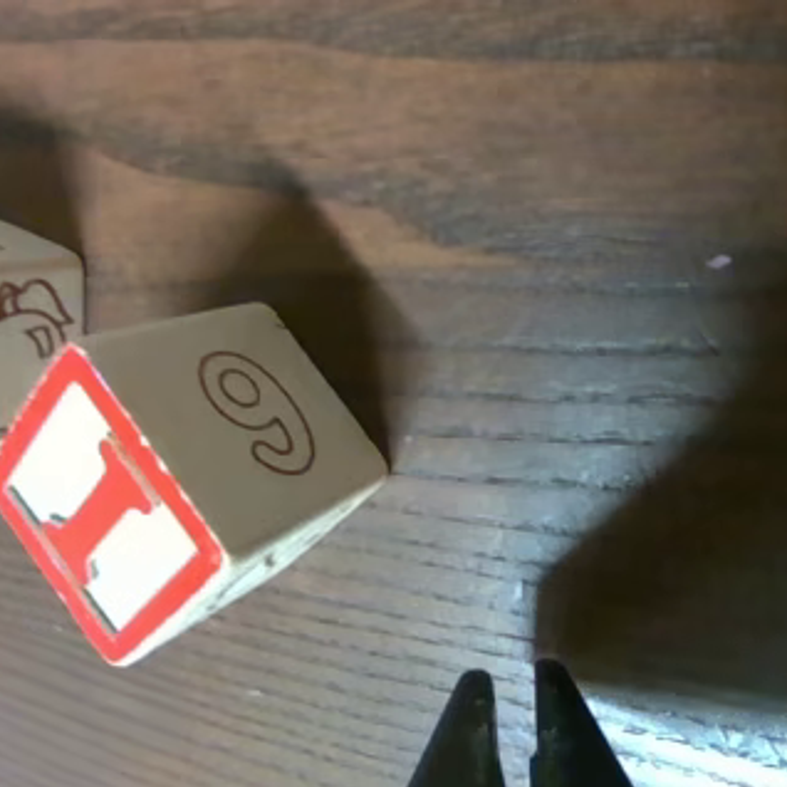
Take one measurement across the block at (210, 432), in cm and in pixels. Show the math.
True size: about 4.0 cm
Edge pixels: (33, 555), (311, 364)
Apparent size = sqrt((311 - 33)^2 + (555 - 364)^2) = 337 px
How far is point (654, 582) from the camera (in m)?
0.094
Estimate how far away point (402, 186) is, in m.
0.095
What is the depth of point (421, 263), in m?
0.096
